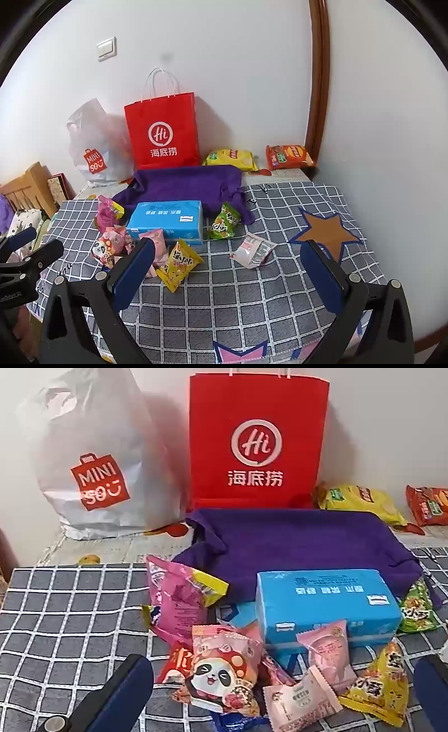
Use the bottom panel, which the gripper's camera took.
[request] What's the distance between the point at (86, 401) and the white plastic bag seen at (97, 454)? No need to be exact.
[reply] ~94 millimeters
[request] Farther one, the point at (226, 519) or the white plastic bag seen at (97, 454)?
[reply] the point at (226, 519)
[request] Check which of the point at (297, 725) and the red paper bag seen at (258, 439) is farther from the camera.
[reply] the red paper bag seen at (258, 439)
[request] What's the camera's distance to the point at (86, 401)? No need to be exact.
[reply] ~393 millimeters
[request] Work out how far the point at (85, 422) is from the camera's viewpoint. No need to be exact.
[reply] ~417 millimeters
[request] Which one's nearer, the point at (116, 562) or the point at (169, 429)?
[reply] the point at (116, 562)
